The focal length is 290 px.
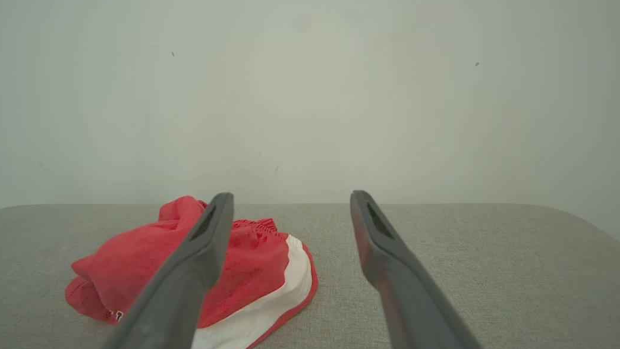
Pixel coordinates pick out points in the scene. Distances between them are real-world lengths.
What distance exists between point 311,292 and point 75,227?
381 millimetres

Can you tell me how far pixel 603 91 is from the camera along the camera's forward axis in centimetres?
54.1

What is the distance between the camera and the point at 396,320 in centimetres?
7.0

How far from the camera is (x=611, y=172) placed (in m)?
0.580

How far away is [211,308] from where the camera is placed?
0.674 ft

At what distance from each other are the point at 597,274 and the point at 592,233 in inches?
4.54

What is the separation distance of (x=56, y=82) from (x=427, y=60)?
0.773m

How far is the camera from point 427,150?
1.987 ft

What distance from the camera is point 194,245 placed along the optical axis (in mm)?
85

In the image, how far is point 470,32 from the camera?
0.538 meters

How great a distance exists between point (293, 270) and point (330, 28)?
467mm

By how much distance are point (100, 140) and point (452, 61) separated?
75.8 cm

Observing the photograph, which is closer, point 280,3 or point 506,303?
point 506,303

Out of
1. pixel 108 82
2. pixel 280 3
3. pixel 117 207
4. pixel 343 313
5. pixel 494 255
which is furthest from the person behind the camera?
pixel 108 82

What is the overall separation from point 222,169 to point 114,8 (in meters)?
0.372

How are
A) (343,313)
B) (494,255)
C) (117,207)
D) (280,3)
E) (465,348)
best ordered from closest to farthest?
(465,348), (343,313), (494,255), (117,207), (280,3)

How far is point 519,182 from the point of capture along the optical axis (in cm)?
60.8

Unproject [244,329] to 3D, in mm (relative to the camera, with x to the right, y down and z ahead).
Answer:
(-52, 123, 222)

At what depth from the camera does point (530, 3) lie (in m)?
0.516

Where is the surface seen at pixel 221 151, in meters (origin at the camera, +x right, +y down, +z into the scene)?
(-0.194, -0.051, 0.640)

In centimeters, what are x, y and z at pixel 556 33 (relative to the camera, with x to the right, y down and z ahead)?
(43.7, -25.0, 52.5)

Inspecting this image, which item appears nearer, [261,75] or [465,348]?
[465,348]
